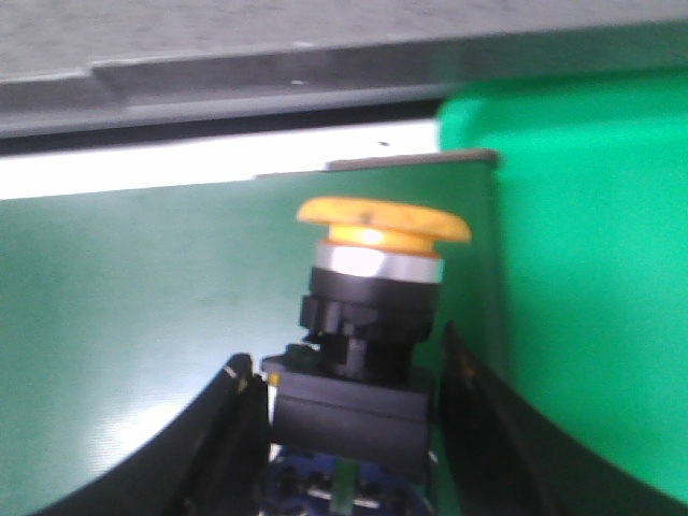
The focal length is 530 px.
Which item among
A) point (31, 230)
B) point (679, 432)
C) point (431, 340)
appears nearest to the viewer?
point (431, 340)

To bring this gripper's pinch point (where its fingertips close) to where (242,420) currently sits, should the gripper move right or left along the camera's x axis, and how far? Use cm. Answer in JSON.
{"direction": "left", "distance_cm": 1.9}

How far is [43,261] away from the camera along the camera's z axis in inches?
9.30

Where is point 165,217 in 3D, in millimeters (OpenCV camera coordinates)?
(-78, -12, 237)

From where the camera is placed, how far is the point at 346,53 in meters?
0.232

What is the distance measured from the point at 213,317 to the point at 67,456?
81 mm

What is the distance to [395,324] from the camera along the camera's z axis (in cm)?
10.1

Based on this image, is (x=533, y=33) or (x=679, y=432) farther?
(x=679, y=432)

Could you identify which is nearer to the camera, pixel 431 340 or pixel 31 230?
pixel 431 340

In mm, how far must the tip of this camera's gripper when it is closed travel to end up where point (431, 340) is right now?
106

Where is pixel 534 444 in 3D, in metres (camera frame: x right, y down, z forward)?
(0.027, 0.028, 0.074)

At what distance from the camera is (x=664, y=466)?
0.261 metres

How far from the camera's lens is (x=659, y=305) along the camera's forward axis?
11.04 inches

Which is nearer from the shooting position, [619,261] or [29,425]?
[29,425]

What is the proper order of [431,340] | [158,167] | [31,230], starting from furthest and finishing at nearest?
[158,167]
[31,230]
[431,340]

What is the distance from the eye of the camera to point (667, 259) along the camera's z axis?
0.938 ft

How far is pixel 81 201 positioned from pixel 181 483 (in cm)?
20.5

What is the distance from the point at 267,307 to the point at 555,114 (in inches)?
7.53

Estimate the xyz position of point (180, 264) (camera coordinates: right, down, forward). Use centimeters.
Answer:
(-7.0, 0.8, 23.2)

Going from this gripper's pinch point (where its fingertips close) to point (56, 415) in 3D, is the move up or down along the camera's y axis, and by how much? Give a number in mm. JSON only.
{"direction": "down", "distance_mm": 39}

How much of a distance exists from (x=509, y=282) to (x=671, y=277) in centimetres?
8.4

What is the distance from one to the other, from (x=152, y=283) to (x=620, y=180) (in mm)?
253

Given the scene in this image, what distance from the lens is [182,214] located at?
237 millimetres

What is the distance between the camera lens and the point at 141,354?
226 mm

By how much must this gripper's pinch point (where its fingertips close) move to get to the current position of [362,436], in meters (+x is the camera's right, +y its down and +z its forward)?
(0.001, 0.002, -0.021)

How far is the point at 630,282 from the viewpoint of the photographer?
28.4 cm

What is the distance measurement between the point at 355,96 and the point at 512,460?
8.76 inches
